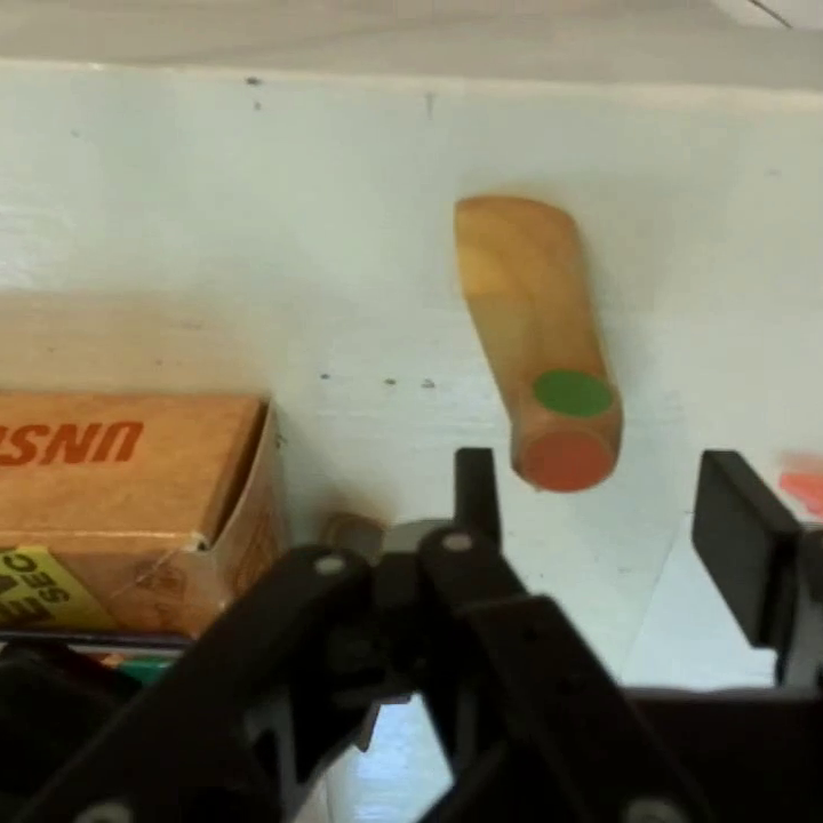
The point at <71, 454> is 2.7 centimeters above the shelf.
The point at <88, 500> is 4.1 centimeters above the shelf.
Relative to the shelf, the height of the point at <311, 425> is 0.0 centimeters.
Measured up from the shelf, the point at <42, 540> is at 5.1 centimeters.
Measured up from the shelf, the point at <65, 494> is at 4.0 centimeters.
